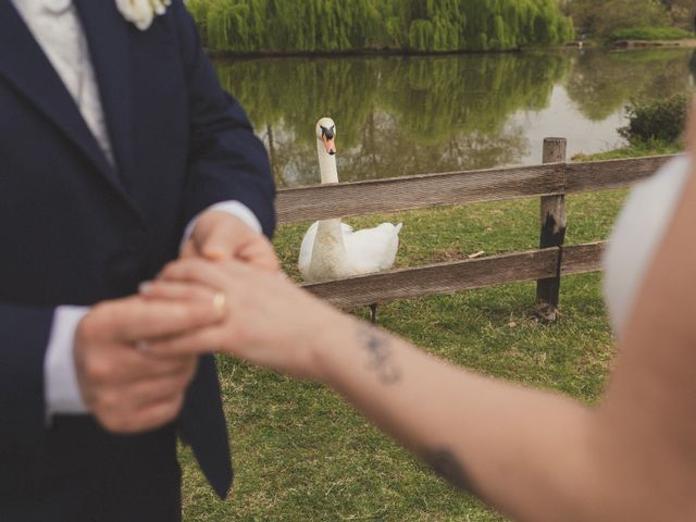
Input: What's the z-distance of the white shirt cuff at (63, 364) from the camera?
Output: I'd estimate 0.829 m.
